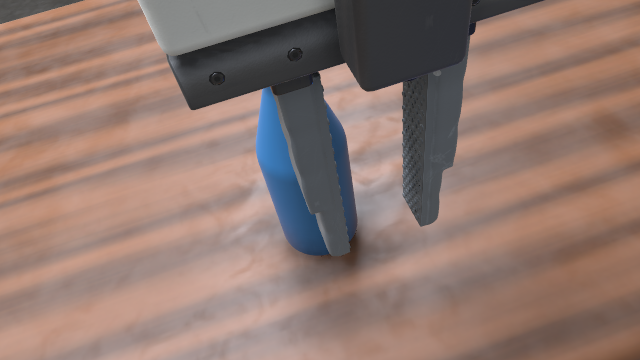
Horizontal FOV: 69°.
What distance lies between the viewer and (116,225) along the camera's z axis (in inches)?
16.13

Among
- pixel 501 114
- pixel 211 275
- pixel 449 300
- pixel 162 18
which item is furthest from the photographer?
pixel 501 114

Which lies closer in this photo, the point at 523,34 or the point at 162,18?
the point at 162,18

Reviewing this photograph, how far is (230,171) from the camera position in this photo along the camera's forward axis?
43.2cm

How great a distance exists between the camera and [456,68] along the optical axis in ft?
0.586

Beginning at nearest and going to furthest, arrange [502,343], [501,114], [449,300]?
[502,343]
[449,300]
[501,114]

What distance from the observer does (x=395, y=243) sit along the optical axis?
1.180 feet

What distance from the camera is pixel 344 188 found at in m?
0.316

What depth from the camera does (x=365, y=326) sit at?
1.055 feet

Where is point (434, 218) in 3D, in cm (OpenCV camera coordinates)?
(6.2, 2.1, 25.5)

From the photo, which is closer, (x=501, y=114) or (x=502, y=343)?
(x=502, y=343)

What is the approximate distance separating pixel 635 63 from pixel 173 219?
0.453 meters

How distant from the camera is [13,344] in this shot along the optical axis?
1.149 ft

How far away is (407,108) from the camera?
0.214m

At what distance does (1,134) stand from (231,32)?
50.6 centimetres

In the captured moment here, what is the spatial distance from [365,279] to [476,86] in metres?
0.233

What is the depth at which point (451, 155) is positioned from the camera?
0.218 metres

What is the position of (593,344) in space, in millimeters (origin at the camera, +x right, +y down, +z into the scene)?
(171, 103, 294)

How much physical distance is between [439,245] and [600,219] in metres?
0.120

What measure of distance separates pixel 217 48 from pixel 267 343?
0.244m

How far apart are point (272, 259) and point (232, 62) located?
0.820ft

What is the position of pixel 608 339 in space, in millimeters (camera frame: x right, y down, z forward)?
(181, 100, 295)

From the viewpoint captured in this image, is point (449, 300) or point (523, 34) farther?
point (523, 34)
